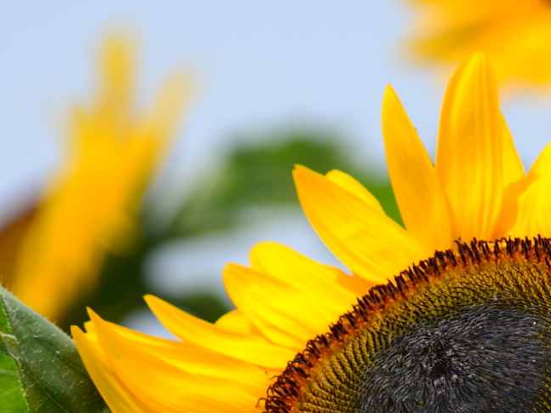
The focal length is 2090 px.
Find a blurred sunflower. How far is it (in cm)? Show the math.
Pixel: (88, 188)
Opposite edges: (31, 306), (135, 49)
Size in the image = √((135 − 31)² + (306 − 49)²) = 277 px
True size ≈ 12.6 cm
Depth = focal length × true size ÷ size in the image = 2090 × 12.6 ÷ 277 = 95.1 cm
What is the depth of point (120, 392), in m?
0.433
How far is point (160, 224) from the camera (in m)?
0.986
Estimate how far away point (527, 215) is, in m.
0.453
